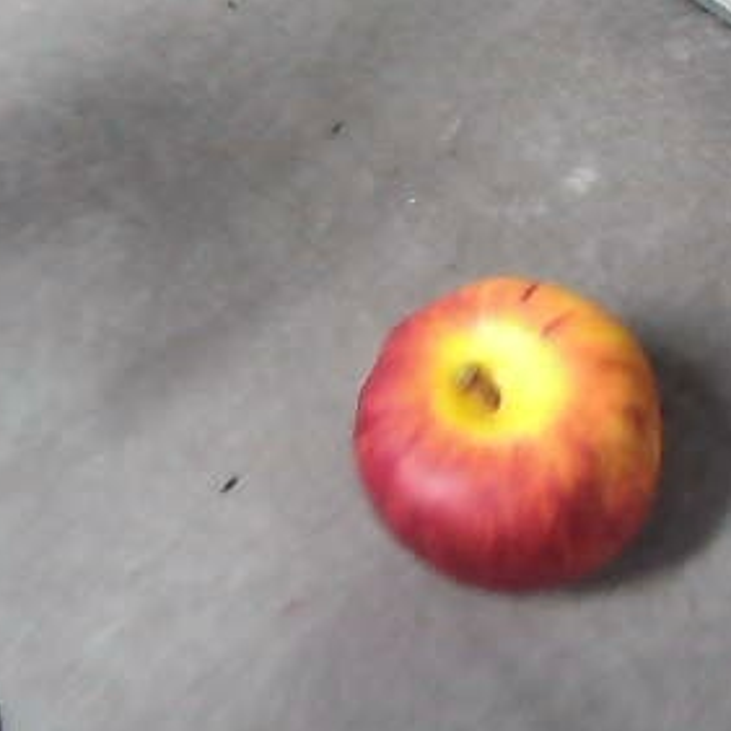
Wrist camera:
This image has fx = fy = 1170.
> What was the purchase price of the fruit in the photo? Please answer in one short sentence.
The price of the fruit cannot be determined from the photo.
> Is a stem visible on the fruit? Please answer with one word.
Yes
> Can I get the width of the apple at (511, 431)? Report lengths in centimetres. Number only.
7
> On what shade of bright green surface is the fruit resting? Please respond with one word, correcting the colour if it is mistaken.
Grey
